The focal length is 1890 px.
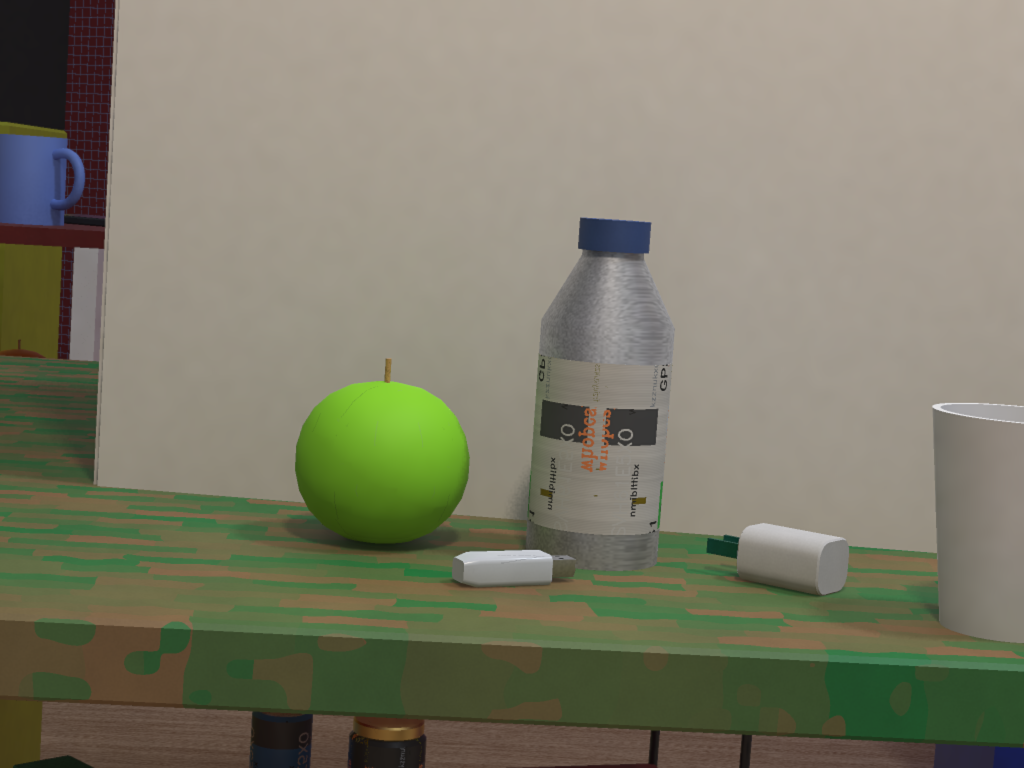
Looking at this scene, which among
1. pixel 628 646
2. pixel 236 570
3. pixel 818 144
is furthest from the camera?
pixel 818 144

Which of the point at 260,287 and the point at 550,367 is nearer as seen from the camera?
the point at 550,367

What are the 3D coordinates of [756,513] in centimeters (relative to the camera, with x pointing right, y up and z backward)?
(11.4, -6.0, -87.9)

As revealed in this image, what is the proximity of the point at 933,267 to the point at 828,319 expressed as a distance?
0.173ft

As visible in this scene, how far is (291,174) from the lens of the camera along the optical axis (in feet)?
2.884

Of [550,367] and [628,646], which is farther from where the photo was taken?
[550,367]

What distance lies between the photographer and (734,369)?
873 mm

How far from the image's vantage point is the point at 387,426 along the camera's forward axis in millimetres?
775

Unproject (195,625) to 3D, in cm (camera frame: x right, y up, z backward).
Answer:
(-10.8, -8.2, -64.4)

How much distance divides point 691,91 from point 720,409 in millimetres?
146

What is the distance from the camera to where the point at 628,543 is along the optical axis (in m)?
0.783

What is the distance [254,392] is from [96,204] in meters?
4.688

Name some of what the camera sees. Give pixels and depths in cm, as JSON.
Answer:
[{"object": "plug", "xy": [787, 558], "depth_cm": 76.1}]

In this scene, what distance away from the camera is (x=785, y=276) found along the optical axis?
0.867 m

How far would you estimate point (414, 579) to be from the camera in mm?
738

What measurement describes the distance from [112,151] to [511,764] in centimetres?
223.2

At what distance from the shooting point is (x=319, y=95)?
2.869ft

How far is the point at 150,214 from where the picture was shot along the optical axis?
2.906ft
